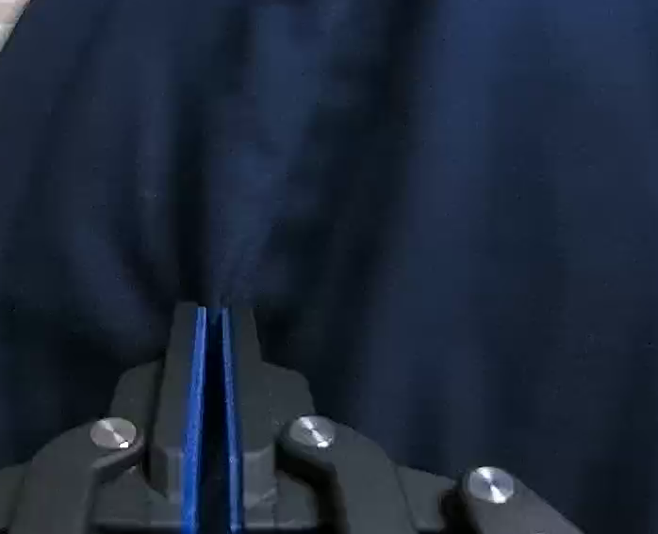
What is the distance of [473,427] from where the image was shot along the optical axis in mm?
127

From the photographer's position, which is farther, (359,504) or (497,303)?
(497,303)

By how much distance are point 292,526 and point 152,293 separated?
85 mm

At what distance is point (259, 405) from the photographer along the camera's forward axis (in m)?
0.09

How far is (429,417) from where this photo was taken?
128mm

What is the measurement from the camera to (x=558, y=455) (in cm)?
12.4

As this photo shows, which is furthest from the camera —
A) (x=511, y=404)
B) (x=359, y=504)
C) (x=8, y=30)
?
(x=8, y=30)

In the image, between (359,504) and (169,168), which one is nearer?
(359,504)

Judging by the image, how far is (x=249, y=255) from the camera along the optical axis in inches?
5.54

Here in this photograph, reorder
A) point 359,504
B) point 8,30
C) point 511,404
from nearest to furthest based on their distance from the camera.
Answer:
point 359,504 < point 511,404 < point 8,30

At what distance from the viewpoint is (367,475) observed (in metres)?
0.08

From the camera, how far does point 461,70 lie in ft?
0.46

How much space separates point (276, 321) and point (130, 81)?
0.264 ft

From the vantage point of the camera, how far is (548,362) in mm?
127

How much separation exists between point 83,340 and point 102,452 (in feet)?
0.25

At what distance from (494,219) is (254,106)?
6.7 cm

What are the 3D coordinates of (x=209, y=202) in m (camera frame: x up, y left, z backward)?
(0.016, 0.030, -0.142)

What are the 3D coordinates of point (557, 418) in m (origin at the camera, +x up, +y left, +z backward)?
(-0.036, -0.054, -0.125)

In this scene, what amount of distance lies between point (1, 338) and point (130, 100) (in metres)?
0.08

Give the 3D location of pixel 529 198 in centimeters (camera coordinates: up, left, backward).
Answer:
(1.5, -4.8, -13.3)

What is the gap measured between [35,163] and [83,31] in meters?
0.05

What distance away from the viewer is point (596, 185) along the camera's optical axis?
131 mm

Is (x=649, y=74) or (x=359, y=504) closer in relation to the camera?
(x=359, y=504)
